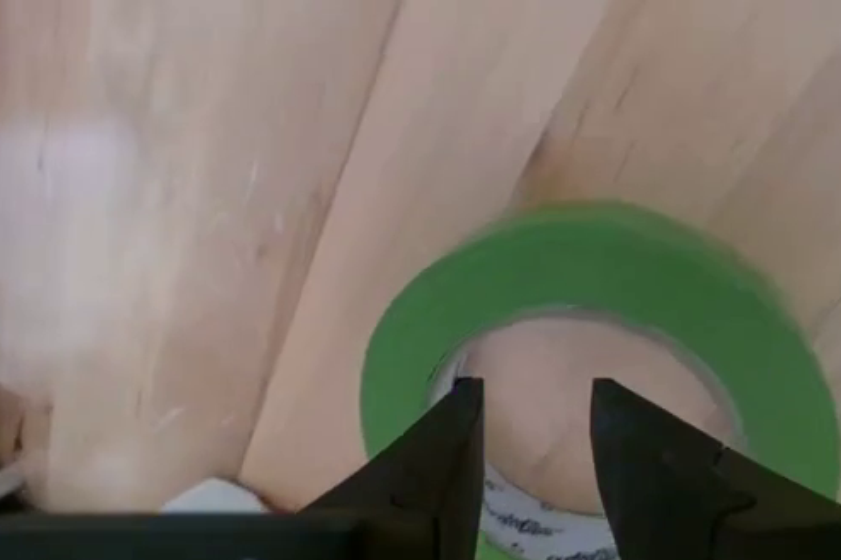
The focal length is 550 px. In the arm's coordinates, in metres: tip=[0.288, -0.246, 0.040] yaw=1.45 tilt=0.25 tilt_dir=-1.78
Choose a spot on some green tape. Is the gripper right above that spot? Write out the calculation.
Green tape: pixel (623, 280)
Going straight down, the gripper lands at: (571, 322)
Gap right in the image ≈ 0.014 m
Gap up in the image ≈ 0.022 m
Image right, in the arm's axes = (cos(yaw), sin(yaw)) = (cos(1.45), sin(1.45)) = (0.121, 0.993)
Image up, in the arm's axes = (-sin(yaw), cos(yaw)) = (-0.993, 0.121)
Move = gap right × image right + gap up × image up = 0.014 × (0.121, 0.993) + 0.022 × (-0.993, 0.121) = (-0.020, 0.017) m
New position = tip + move = (0.288, -0.246) + (-0.020, 0.017) = (0.268, -0.229) m
Length of the move = √((-0.020)² + 0.017²) = 0.026 m
Lined up (within 0.02 m)? 0.026 ≥ 0.02, so no
